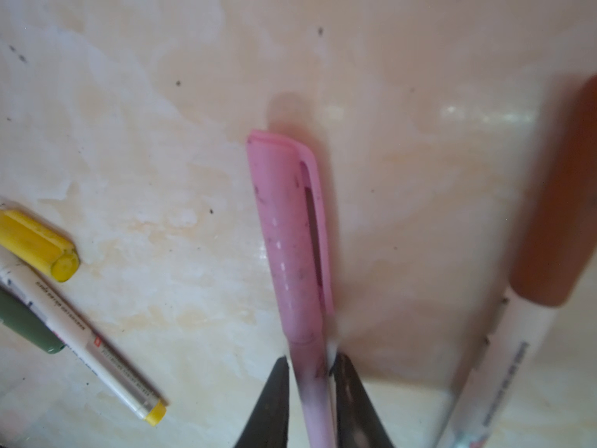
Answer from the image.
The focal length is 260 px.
Query: Would sliding the lilac-pink pen at (x=295, y=288) leftward in the image start closing the horizontal gap to the dark green pen at (x=16, y=320)?
Result: Yes.
Query: Rotate the picture so its right edge becomes the top. Is the lilac-pink pen at (x=295, y=288) now above or below the dark green pen at (x=16, y=320)?
Result: Above.
Query: Would it be wrong to say the gripper is to the left of the yellow cap at (x=11, y=228) in the wrist camera image?
Result: Yes.
